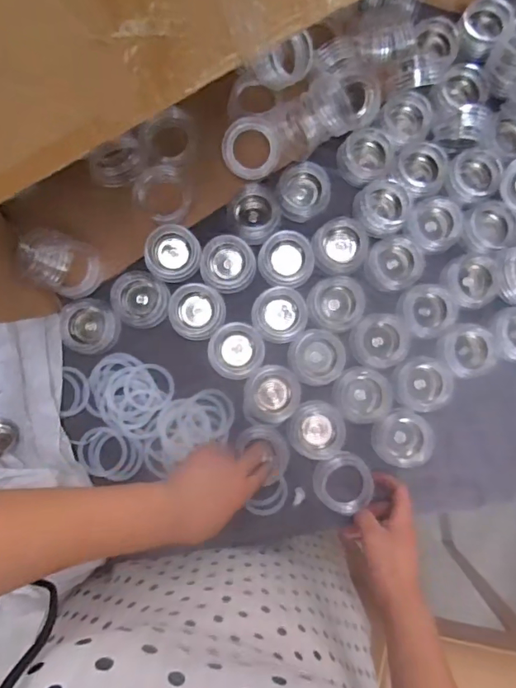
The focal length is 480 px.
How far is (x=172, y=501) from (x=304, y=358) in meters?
0.215

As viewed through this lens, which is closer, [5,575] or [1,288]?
[5,575]

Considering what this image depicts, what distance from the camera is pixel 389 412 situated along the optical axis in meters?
0.543

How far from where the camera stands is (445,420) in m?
0.550

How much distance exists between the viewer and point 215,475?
45.3 cm

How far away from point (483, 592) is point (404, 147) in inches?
37.89

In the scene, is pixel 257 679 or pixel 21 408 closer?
pixel 257 679

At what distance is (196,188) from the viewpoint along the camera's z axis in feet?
1.845

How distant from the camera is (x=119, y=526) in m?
0.398

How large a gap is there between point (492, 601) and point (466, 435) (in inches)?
27.55

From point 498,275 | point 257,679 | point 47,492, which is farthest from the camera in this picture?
point 498,275

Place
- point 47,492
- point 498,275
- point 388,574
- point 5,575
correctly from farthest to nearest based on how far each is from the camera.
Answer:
point 498,275 → point 388,574 → point 47,492 → point 5,575

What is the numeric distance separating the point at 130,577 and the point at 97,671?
280 millimetres

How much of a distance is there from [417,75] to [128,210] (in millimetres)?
368

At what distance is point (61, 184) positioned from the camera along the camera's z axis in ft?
1.769

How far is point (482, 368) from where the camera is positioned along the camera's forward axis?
1.769 ft

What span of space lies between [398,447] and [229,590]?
0.234 m

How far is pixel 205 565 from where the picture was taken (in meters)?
0.501

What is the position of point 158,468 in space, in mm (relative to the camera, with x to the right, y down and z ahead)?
(-113, 141, 545)

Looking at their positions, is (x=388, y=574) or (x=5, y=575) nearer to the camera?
(x=5, y=575)

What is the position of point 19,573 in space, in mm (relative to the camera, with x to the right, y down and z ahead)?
(-169, 162, 345)

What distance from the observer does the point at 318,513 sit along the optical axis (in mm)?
544

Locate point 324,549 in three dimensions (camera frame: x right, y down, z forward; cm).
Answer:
(9.6, 29.4, 69.2)
